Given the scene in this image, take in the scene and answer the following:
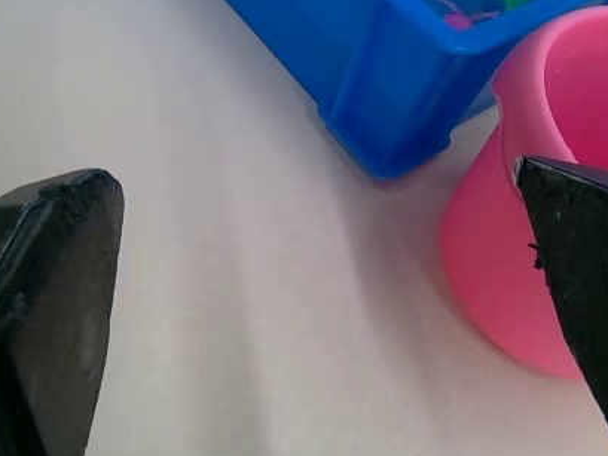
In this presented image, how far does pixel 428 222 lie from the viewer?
0.237m

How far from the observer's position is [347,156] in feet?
0.809

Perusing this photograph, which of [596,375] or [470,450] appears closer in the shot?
[596,375]

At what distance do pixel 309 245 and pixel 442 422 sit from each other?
75 millimetres

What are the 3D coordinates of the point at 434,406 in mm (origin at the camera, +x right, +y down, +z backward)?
(43, 59, -201)

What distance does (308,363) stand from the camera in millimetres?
200

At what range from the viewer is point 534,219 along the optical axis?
9.6 cm

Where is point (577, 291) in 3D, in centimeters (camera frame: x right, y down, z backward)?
(3.8, 0.9, -8.2)

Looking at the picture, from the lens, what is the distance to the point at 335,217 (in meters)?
0.230

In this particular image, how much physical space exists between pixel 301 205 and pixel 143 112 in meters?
0.076

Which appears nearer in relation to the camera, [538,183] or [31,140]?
[538,183]

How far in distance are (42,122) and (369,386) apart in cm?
15.9

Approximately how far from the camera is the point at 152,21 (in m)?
0.264

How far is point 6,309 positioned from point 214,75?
8.22 inches

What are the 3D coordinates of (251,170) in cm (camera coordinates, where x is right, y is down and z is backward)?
(-2.1, -2.4, -23.3)

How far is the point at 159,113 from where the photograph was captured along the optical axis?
0.778ft

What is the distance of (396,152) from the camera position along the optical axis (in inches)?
9.05

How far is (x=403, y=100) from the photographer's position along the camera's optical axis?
208mm

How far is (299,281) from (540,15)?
0.126 metres

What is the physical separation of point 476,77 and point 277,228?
0.091m

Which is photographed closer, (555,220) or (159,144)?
(555,220)
